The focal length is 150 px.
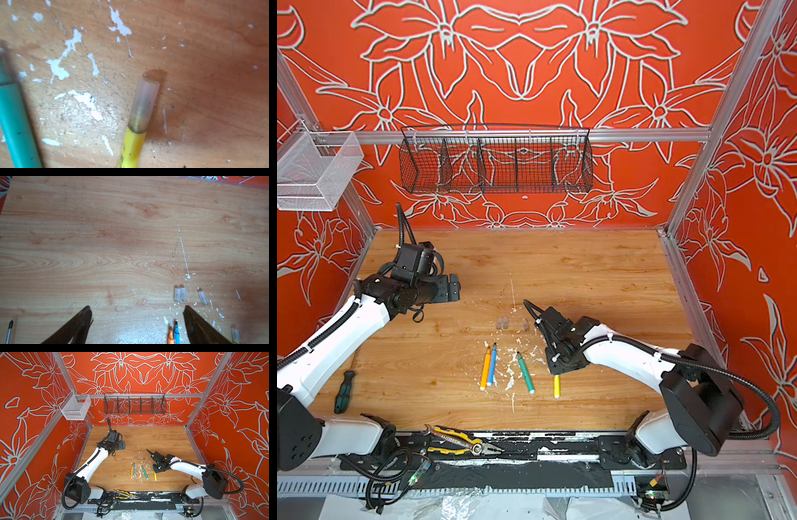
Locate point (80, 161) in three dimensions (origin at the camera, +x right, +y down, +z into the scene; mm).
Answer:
(-45, 63, 134)

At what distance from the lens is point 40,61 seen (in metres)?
0.121

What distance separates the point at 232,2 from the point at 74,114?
0.138 metres

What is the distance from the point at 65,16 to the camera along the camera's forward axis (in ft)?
0.368

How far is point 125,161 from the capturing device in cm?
12.1

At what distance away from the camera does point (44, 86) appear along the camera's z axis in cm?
12.4

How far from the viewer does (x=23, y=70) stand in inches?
4.88

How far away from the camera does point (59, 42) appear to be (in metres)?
0.116

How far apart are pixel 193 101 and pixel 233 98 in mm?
31

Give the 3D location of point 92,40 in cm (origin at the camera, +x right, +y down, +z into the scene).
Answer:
(-2.9, -2.9, 11.3)

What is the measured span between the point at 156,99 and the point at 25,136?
10.4cm

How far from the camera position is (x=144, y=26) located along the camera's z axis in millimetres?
106

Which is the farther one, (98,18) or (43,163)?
(43,163)

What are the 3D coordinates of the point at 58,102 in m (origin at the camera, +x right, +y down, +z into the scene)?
(-0.059, 0.014, 0.126)

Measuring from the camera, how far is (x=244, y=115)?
0.355 feet

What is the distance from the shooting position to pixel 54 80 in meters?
0.122

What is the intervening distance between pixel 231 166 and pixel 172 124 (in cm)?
6.3

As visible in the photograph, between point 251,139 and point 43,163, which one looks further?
point 43,163

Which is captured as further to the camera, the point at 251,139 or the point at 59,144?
the point at 59,144

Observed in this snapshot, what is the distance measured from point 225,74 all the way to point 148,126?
6.9cm

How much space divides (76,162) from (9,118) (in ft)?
0.191
